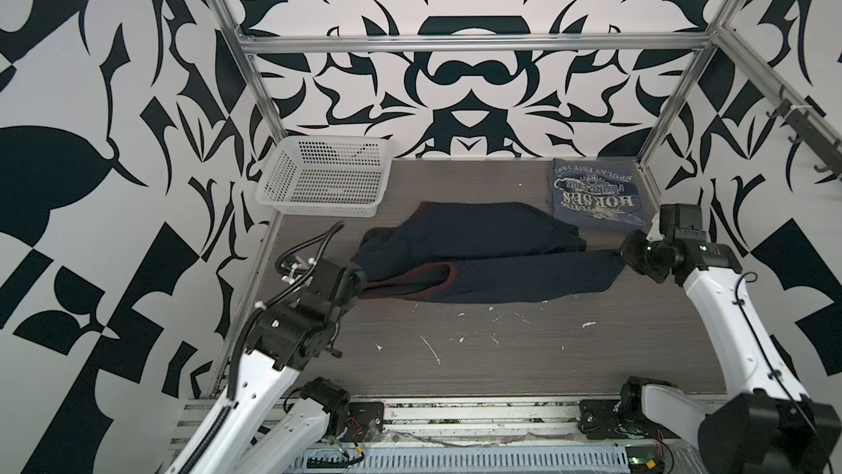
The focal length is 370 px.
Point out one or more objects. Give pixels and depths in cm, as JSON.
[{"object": "white plastic laundry basket", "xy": [314, 174], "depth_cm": 118.8}]
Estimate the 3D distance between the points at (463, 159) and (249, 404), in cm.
94.4
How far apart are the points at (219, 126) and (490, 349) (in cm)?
84.3
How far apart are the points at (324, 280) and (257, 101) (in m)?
0.767
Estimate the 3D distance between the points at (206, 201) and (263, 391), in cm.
57.5
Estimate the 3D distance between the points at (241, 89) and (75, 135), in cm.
49.5
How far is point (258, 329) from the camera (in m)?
0.483
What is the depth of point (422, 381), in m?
0.807
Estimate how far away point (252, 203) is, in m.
1.009
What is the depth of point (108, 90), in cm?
60.5
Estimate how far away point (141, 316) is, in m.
0.670
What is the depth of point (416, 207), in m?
1.090
